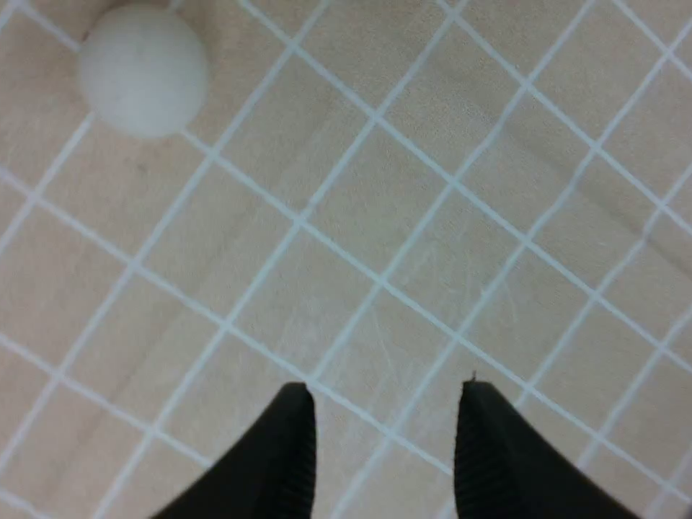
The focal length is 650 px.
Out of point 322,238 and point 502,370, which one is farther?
point 502,370

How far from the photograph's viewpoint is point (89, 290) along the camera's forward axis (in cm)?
24.2

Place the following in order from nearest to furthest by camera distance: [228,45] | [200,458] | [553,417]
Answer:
[228,45]
[200,458]
[553,417]

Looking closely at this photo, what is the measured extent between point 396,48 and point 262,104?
0.055 m

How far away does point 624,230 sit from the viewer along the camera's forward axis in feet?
0.897

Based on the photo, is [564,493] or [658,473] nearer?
[564,493]

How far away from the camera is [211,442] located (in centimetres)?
25.7

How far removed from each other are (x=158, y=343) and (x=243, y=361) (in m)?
0.032

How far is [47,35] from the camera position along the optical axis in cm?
22.7

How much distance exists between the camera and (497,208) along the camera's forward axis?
0.263 m

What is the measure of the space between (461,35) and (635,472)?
20.8 cm

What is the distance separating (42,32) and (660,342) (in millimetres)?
274

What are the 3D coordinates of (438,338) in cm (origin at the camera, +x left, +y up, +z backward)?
(-3.8, -3.3, -26.7)

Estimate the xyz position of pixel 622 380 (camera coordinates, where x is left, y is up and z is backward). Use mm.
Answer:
(-123, -54, -284)

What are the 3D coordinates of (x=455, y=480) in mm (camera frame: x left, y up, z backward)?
(-17, -34, -98)

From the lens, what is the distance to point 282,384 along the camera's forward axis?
25.8 cm

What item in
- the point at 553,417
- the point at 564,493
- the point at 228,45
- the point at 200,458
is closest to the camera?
the point at 564,493

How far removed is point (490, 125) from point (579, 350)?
105 mm

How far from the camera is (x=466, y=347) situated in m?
0.269

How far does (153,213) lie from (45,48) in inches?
2.55

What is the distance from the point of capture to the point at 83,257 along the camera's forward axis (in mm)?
240

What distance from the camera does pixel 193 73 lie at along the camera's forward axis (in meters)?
0.213

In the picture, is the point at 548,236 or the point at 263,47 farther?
the point at 548,236
